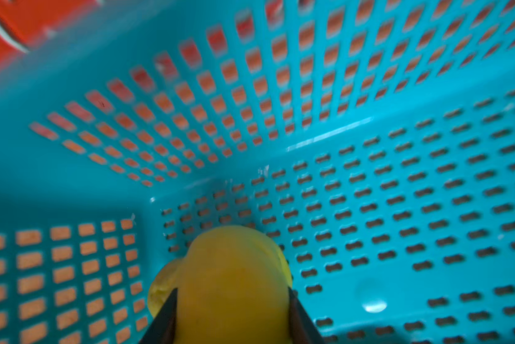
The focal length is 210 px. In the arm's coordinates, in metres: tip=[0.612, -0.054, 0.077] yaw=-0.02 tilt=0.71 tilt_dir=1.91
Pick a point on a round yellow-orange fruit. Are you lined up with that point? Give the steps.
Round yellow-orange fruit: pixel (232, 322)
Where the gripper would land, going straight down: (229, 299)
Gap right in the image ≈ 0.007 m
Gap up in the image ≈ 0.000 m
Image right, in the arm's axes = (cos(yaw), sin(yaw)) = (cos(-0.02), sin(-0.02)) = (1.000, -0.020)
Image up, in the arm's axes = (-sin(yaw), cos(yaw)) = (0.020, 1.000)
Move = gap right * image right + gap up * image up = 0.007 * (1.000, -0.020) + 0.000 * (0.020, 1.000) = (0.007, 0.000) m
Goal = tip + move = (0.612, -0.054) + (0.007, 0.000) = (0.619, -0.054) m
Length of the move = sqrt(0.007^2 + 0.000^2) = 0.007 m
Lined up (within 0.02 m)? 0.007 < 0.02, so yes
